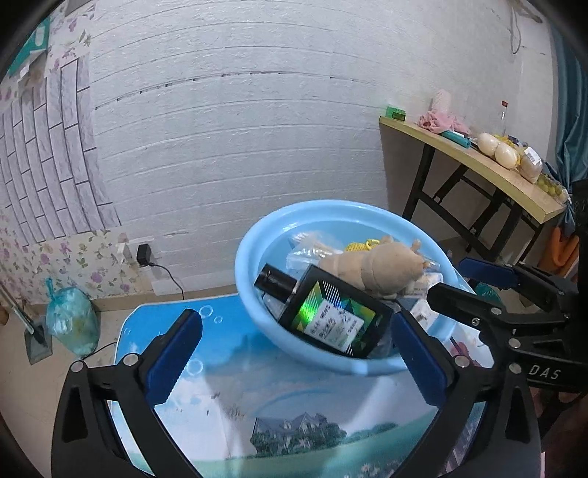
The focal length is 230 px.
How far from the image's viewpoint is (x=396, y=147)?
2.356ft

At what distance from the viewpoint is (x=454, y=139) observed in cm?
48.2

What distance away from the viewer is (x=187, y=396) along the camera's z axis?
18.7 centimetres

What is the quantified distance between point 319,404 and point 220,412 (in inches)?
4.13

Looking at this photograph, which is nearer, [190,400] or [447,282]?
[190,400]

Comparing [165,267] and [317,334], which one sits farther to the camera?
[165,267]

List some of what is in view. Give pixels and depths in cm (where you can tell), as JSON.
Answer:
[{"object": "knotted teal bag", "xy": [72, 320]}, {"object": "green shiny label", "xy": [330, 320], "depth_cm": 17.7}, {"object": "light blue basin", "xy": [242, 265], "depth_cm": 21.9}, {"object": "plugged-in charger", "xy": [143, 253], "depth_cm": 64.3}, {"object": "beige plush toy", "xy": [382, 268], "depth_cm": 18.0}, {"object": "wooden side table", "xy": [477, 161], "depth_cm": 34.2}]

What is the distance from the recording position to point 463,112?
2.156ft

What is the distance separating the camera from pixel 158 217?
630mm

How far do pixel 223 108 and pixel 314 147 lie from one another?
0.298m

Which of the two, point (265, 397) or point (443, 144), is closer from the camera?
point (265, 397)

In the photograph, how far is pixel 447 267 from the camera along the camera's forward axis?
0.230m

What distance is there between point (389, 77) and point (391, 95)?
0.069m

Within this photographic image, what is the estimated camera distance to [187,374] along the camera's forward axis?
20.9cm

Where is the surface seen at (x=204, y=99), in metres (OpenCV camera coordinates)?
(-0.236, -0.380, 0.464)

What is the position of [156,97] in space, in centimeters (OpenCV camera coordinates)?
(-36.2, -38.4, 40.9)

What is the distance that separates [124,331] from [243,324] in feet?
0.597

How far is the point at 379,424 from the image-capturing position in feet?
0.563
